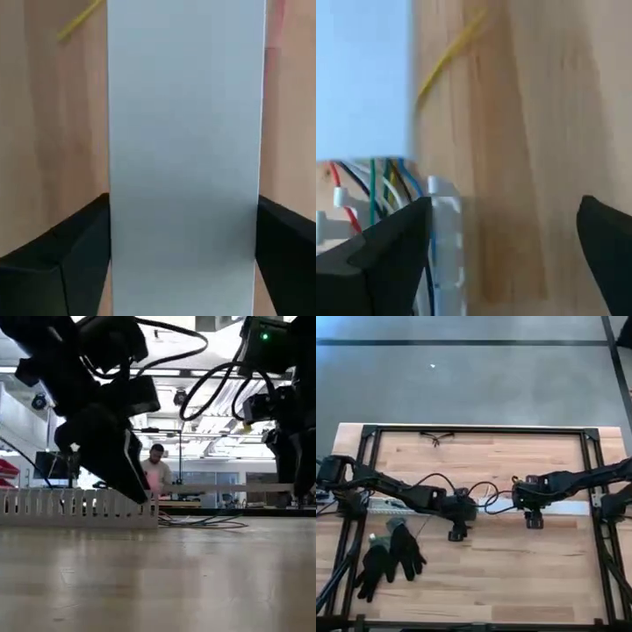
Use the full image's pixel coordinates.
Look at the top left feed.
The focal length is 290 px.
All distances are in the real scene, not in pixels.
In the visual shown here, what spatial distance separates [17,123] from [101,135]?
42 mm

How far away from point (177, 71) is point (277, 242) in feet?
0.191

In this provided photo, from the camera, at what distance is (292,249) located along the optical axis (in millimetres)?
75

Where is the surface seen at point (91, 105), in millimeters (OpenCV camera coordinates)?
(-34, -26, 143)

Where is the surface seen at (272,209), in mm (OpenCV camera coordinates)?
(36, 16, 90)

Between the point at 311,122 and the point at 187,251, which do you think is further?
the point at 311,122

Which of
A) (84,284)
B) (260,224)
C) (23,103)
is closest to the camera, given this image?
(84,284)

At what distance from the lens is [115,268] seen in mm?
94

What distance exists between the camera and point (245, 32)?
8.6 centimetres

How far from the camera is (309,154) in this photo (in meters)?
0.160

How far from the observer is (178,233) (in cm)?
9.2

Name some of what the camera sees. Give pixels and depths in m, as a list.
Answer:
- flat white strip (182, 132): 0.088 m

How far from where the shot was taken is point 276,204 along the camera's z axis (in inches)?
3.80

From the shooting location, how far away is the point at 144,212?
9.1 centimetres

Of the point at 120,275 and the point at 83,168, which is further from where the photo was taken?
the point at 83,168

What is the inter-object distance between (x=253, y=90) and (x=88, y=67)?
0.086m

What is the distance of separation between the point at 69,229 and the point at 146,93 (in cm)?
4.5

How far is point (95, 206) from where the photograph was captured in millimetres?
92
